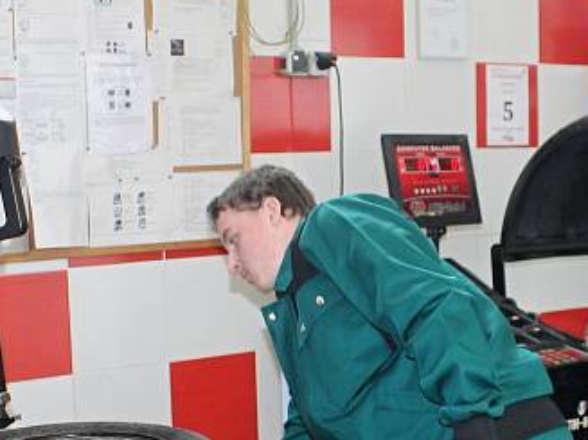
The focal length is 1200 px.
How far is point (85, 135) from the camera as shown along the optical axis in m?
3.69

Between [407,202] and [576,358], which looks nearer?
[576,358]

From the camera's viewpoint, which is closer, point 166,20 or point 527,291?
point 166,20

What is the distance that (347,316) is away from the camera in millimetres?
2089

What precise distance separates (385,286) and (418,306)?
7cm

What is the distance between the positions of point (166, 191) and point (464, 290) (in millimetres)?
1991

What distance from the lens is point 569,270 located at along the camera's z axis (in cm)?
491

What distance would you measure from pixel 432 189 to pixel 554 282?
1.14m

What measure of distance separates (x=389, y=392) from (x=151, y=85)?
1.96 meters

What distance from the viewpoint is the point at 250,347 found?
4042 mm

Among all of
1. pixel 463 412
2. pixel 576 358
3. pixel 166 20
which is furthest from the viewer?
pixel 166 20

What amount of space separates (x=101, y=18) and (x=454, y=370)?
7.10 ft

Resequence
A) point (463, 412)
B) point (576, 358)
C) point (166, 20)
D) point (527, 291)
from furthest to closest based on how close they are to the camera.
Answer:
point (527, 291), point (166, 20), point (576, 358), point (463, 412)

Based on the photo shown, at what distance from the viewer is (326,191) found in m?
4.22

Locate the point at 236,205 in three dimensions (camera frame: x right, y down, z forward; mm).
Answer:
(-106, -26, 2242)

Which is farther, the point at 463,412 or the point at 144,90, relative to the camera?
the point at 144,90

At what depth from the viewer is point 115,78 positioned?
3739mm

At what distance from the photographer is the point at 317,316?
211cm

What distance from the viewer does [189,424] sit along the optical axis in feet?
12.8

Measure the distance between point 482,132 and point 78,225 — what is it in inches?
66.0

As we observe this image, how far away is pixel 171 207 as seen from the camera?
12.6 feet

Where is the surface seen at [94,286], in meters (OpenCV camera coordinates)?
(-0.61, 0.21, 3.73)

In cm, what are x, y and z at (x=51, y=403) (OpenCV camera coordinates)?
(-74, 56, 365)
